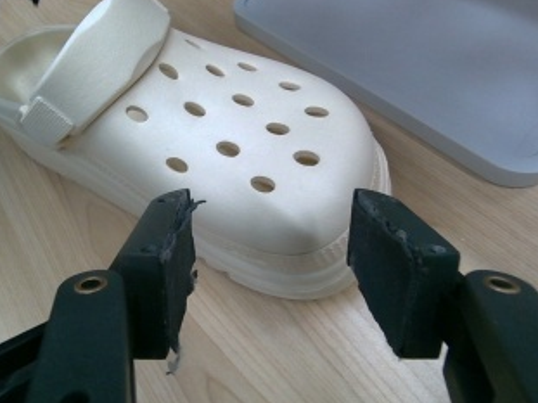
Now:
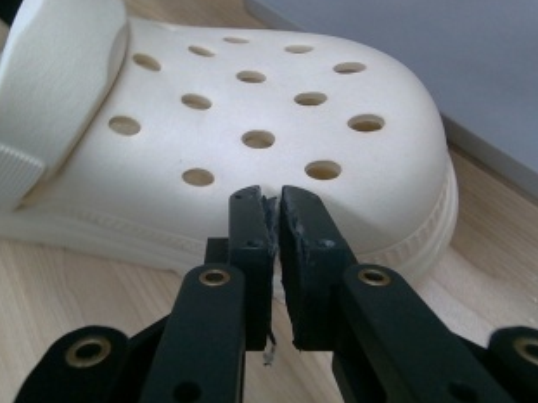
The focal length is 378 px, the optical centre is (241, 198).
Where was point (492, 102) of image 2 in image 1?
[431, 96]
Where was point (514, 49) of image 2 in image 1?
[449, 55]
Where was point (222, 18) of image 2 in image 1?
[216, 33]
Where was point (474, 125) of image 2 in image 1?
[418, 113]
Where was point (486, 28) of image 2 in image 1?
[429, 40]
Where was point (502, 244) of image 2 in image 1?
[439, 201]
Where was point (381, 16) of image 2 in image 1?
[347, 31]
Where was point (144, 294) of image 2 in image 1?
hidden
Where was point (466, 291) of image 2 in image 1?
hidden
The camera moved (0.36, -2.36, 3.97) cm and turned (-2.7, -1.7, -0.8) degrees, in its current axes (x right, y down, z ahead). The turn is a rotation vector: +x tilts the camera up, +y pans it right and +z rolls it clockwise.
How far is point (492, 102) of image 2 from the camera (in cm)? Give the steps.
Match in image 1: (431, 96)
Lens distortion: small
Without the rotation = (431, 96) rotated by (2.7, 1.7, 0.8) degrees = (450, 78)
Parallax in x = 450 − 492 = -42 px
Pixels from centre = 450 − 241 = 209 px
Depth = (focal length × move right − pixels from centre × move ahead) / parallax = (378 × 0.36 − 209 × 3.97) / (-42) = (136.08 − 829.73) / (-42) = -693.65 / (-42) = 16.5 cm
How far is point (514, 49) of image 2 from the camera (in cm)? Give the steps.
Match in image 1: (449, 55)
Lens distortion: small
Without the rotation = (449, 55) rotated by (2.7, 1.7, 0.8) degrees = (470, 35)
Parallax in x = 470 − 514 = -44 px
Pixels from centre = 470 − 241 = 229 px
Depth = (focal length × move right − pixels from centre × move ahead) / parallax = (378 × 0.36 − 229 × 3.97) / (-44) = (136.08 − 909.13) / (-44) = -773.05 / (-44) = 17.6 cm
